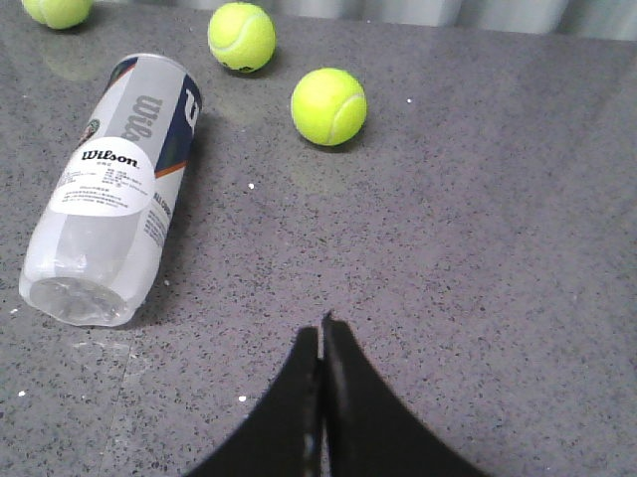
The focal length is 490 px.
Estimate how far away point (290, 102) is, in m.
0.491
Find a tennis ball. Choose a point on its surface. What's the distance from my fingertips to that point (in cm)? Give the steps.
Where the fingertips would meet: at (327, 361), depth ≈ 11.7 cm
Tennis ball: at (242, 37), depth ≈ 47.3 cm
Forward = object depth − fingertip depth = 47.3 − 11.7 = 35.6 cm
Right of the fingertips ≈ -7.3 cm
Down from the fingertips ≈ -21.4 cm
Straight-line distance = √(forward² + right² + down²) = √(35.6² + (-7.3)² + (-21.4)²) = 42.2 cm
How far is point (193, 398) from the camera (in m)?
0.292
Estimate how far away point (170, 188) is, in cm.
34.1
